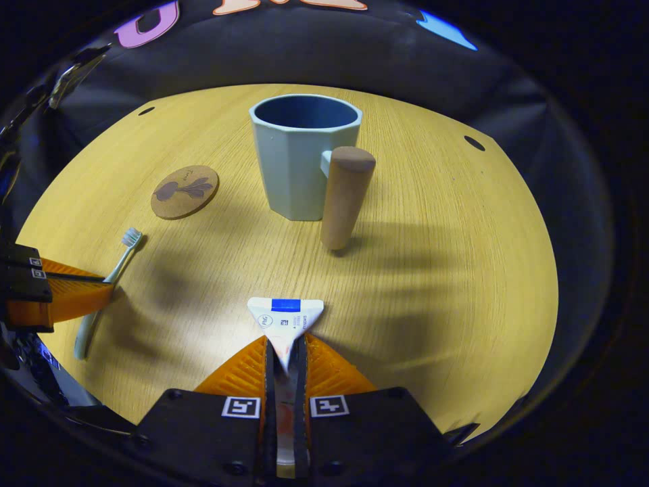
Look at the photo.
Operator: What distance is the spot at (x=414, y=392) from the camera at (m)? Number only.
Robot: 0.120
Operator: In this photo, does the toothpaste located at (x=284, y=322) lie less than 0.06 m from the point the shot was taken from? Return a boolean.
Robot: False
